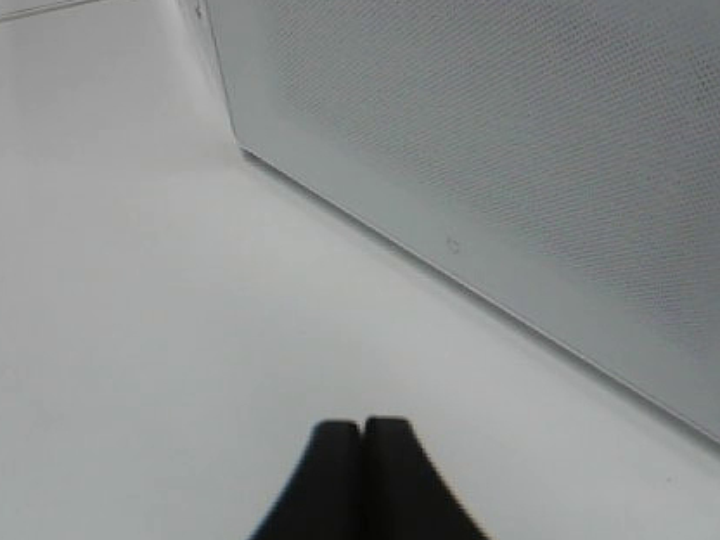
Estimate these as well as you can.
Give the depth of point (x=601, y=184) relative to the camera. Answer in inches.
Point (x=601, y=184) sits about 12.8 inches away.
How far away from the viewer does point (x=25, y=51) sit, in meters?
Around 0.657 meters.
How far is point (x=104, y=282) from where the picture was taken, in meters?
0.488 meters.
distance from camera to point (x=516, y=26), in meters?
Roughly 0.308 meters.
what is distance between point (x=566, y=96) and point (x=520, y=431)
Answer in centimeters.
Somewhere around 16.7 centimeters.
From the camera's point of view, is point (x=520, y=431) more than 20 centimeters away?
yes
